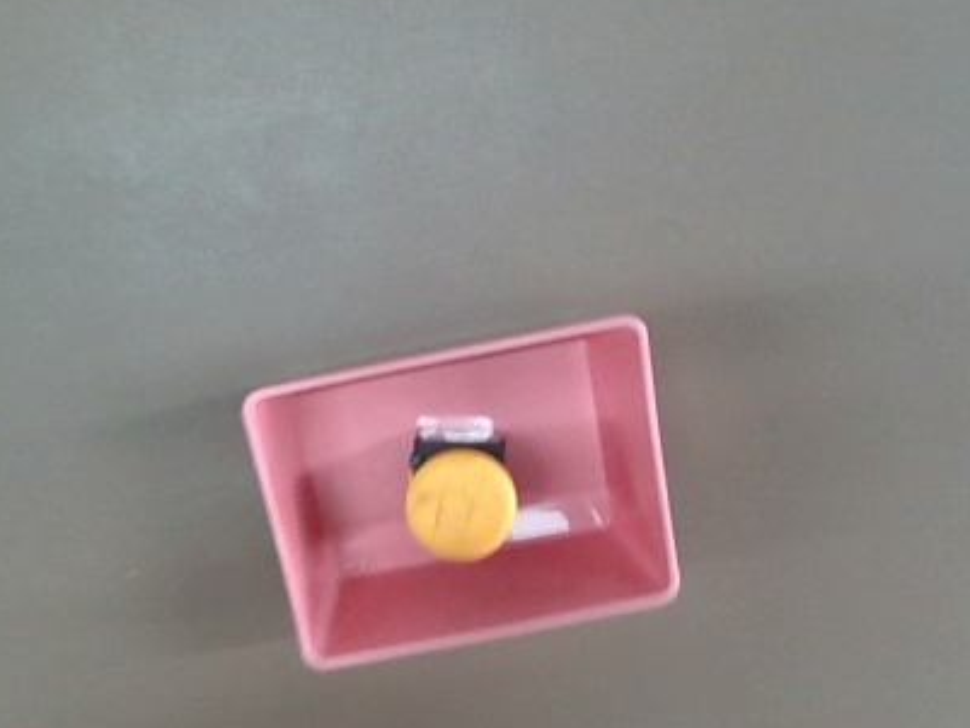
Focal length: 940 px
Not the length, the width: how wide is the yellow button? 3.8 cm
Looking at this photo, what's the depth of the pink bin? 40.1 cm
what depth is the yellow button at 32.6 cm
